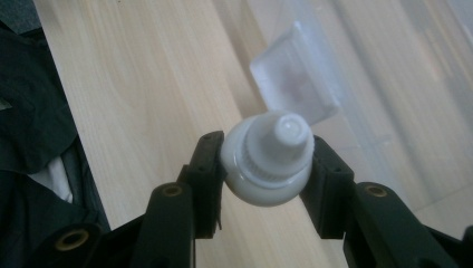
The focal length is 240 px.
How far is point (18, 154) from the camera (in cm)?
29.9
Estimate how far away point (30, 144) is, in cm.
30.4
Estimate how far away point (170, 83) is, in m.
0.250
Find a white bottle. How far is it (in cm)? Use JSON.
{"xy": [267, 153], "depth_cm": 7.4}
